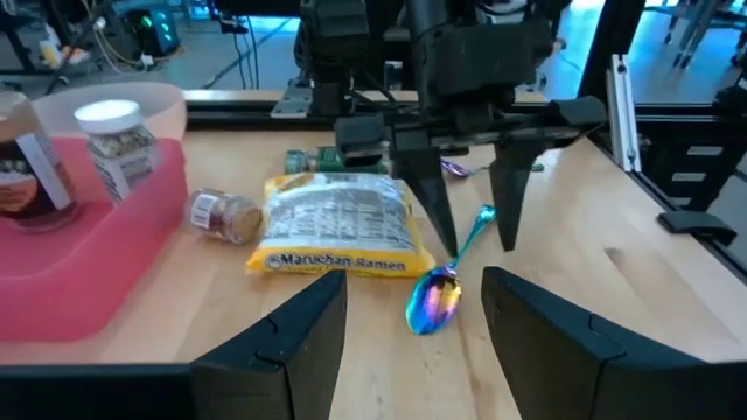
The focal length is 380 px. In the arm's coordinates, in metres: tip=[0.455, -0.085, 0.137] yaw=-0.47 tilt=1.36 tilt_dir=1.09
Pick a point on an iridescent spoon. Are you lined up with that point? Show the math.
Iridescent spoon: at (444, 286)
Spot straight below the gripper: below the image
Error right in the image: about 0.039 m
Error up in the image: about 0.116 m
Image right, in the arm's axes = (cos(yaw), sin(yaw)) = (cos(-0.47), sin(-0.47)) = (0.892, -0.453)
Image up, in the arm's axes = (-sin(yaw), cos(yaw)) = (0.453, 0.892)
Move = error right * image right + error up * image up = 0.039 * (0.892, -0.453) + 0.116 * (0.453, 0.892) = (0.087, 0.086) m
Target = tip + move = (0.455, -0.085) + (0.087, 0.086) = (0.542, 0.001) m
Distance to move = sqrt(0.087^2 + 0.086^2) = 0.122 m
Lined up (within 0.02 m)? 0.122 >= 0.02, so no
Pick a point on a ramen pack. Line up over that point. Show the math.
Ramen pack: at (336, 225)
Spot straight below the gripper: below the image
Error right in the image: about -0.039 m
Error up in the image: about 0.162 m
Image right, in the arm's axes = (cos(yaw), sin(yaw)) = (cos(-0.47), sin(-0.47)) = (0.892, -0.453)
Image up, in the arm's axes = (-sin(yaw), cos(yaw)) = (0.453, 0.892)
Move = error right * image right + error up * image up = -0.039 * (0.892, -0.453) + 0.162 * (0.453, 0.892) = (0.039, 0.162) m
Target = tip + move = (0.455, -0.085) + (0.039, 0.162) = (0.494, 0.077) m
Distance to move = sqrt(0.039^2 + 0.162^2) = 0.167 m
Already lined up (within 0.02 m)? 0.167 >= 0.02, so no
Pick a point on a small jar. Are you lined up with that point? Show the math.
Small jar: at (224, 216)
Spot straight below the gripper: below the image
Error right in the image: about -0.136 m
Error up in the image: about 0.183 m
Image right, in the arm's axes = (cos(yaw), sin(yaw)) = (cos(-0.47), sin(-0.47)) = (0.892, -0.453)
Image up, in the arm's axes = (-sin(yaw), cos(yaw)) = (0.453, 0.892)
Move = error right * image right + error up * image up = -0.136 * (0.892, -0.453) + 0.183 * (0.453, 0.892) = (-0.038, 0.225) m
Target = tip + move = (0.455, -0.085) + (-0.038, 0.225) = (0.417, 0.140) m
Distance to move = sqrt((-0.038)^2 + 0.225^2) = 0.228 m
Lined up (within 0.02 m)? 0.228 >= 0.02, so no
